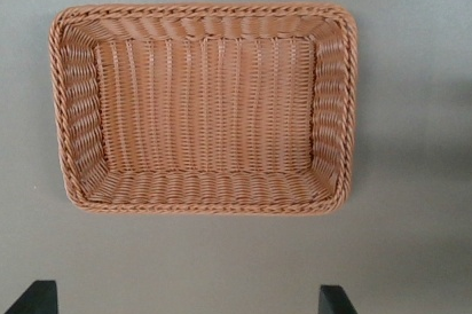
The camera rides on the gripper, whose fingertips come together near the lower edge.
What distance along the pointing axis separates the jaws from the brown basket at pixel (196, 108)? Estimated 41.5cm.
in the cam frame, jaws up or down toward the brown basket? Shift up.
